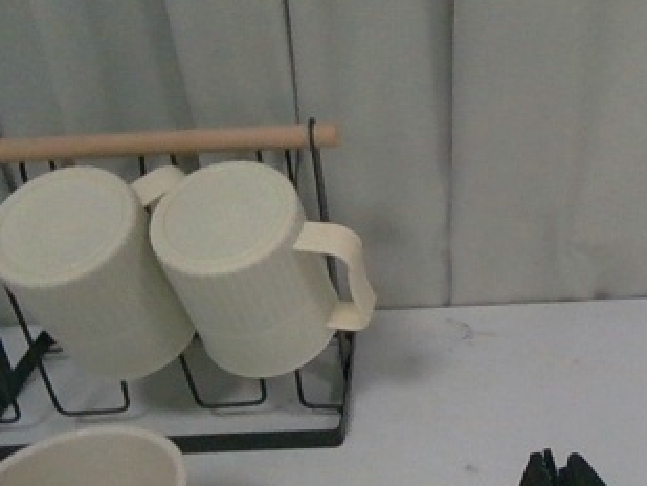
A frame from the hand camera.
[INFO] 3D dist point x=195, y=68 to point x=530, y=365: 11.1 inches
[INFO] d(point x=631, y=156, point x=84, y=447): 14.5 inches
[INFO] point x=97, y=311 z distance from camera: 16.9 inches
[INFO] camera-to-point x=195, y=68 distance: 20.3 inches
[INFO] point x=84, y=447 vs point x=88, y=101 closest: point x=84, y=447
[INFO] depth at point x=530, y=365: 21.4 inches
